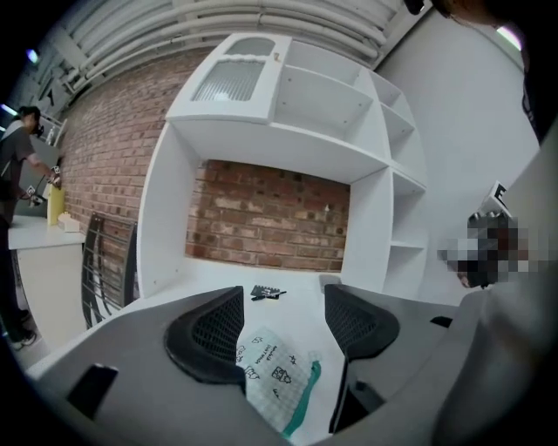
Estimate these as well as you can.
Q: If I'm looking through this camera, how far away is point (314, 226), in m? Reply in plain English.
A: Point (314, 226) has a depth from the camera of 0.634 m.
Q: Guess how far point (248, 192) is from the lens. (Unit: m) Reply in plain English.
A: Point (248, 192) lies at roughly 0.580 m from the camera.
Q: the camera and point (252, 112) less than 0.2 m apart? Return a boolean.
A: False
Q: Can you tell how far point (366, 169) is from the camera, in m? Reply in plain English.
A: The depth of point (366, 169) is 0.415 m.
